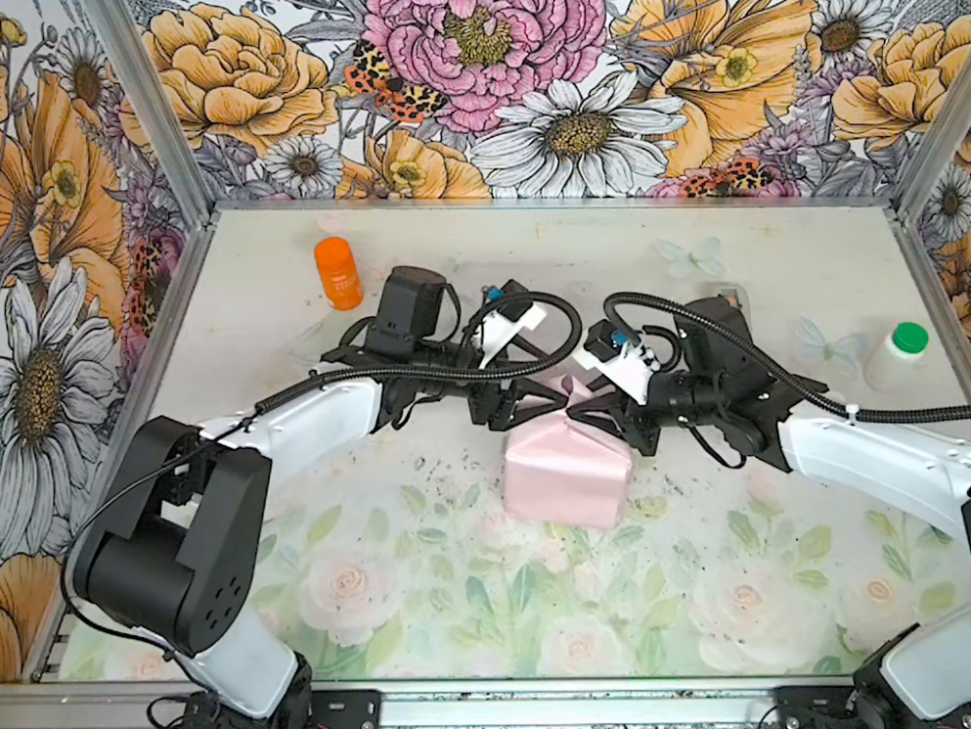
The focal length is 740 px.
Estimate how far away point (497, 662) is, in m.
0.797
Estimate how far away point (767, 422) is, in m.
0.646
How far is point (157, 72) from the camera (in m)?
1.094
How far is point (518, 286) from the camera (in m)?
0.766
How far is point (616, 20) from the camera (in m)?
1.037
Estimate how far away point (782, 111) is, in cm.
115.6
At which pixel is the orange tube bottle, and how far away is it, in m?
(337, 268), 1.051 m
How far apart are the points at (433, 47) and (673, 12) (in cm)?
34.1
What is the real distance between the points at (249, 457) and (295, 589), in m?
0.441
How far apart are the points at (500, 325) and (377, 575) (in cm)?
34.3
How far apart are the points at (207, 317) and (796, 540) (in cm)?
86.4
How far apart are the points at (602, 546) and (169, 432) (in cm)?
55.3
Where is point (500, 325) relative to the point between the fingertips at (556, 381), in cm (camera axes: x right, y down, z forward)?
-6.1, -6.9, -8.1
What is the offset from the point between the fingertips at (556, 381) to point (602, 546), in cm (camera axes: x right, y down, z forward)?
5.6, 20.1, 4.0
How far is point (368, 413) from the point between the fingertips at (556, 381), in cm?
25.5
